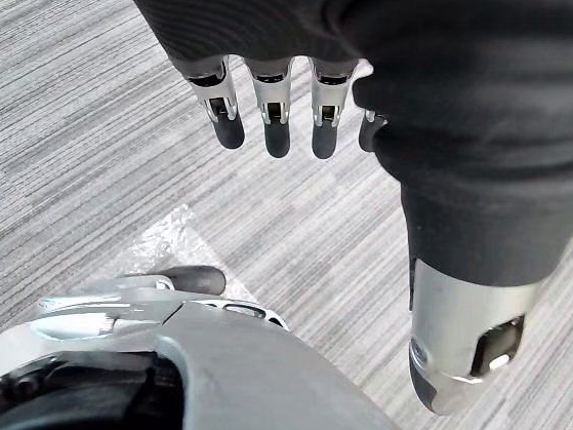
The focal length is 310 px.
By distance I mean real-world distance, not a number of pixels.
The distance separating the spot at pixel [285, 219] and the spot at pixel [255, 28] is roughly 518 mm.
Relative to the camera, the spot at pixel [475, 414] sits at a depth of 620 mm.
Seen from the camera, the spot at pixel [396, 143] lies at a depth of 63 mm.
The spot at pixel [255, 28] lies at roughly 86 mm from the camera.
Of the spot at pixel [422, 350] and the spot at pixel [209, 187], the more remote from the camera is the spot at pixel [209, 187].
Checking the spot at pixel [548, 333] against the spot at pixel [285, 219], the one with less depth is the spot at pixel [285, 219].
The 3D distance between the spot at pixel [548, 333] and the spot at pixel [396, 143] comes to 936 mm.
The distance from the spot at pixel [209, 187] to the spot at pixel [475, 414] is 727 mm.
